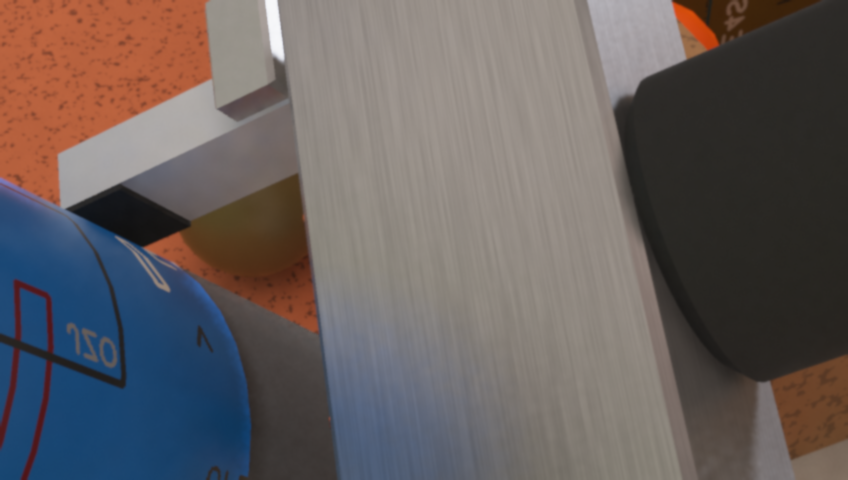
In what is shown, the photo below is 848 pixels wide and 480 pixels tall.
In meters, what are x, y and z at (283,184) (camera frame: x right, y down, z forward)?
(-0.048, -0.019, 0.564)

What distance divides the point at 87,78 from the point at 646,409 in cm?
50.7

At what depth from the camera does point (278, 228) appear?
56.6 centimetres

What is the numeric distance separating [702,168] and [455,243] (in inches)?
1.51

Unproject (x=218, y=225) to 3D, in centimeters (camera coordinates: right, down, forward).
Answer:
(-6.9, -0.5, 56.4)

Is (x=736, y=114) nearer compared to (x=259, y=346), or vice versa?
(x=736, y=114)

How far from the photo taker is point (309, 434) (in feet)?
0.95

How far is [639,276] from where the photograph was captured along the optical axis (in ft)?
0.73

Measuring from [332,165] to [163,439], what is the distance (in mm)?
49

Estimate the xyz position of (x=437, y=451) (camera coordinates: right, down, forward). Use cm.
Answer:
(0.2, 2.9, 22.8)

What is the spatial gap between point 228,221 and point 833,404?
8.15 inches

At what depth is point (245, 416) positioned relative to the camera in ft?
0.90

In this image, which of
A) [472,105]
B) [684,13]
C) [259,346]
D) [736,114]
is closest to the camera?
[736,114]

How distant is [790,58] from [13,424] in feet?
0.38

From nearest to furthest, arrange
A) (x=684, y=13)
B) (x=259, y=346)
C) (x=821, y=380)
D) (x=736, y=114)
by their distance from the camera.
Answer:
(x=736, y=114) → (x=259, y=346) → (x=821, y=380) → (x=684, y=13)

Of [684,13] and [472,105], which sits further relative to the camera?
[684,13]

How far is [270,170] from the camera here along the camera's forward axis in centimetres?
30.1

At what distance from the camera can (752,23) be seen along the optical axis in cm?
69.2

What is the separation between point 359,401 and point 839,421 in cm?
33.2

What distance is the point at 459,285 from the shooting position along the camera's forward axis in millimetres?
236

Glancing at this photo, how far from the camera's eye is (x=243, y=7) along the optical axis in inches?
11.28

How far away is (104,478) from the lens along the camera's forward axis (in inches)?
9.64

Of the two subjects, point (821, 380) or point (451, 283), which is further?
point (821, 380)
